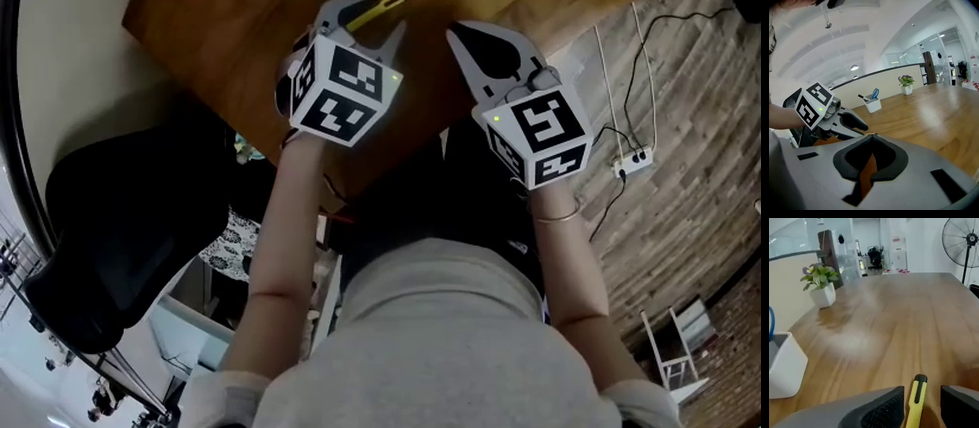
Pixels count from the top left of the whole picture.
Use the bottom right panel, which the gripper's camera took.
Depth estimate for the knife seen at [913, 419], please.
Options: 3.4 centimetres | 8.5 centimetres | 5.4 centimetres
8.5 centimetres
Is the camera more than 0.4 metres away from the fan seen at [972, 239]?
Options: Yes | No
Yes
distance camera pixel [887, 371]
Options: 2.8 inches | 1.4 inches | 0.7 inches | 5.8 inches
5.8 inches
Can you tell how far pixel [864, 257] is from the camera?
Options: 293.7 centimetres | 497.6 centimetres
497.6 centimetres
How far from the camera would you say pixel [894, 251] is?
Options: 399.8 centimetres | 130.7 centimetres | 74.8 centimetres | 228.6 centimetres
228.6 centimetres
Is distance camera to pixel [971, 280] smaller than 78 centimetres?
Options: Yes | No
No
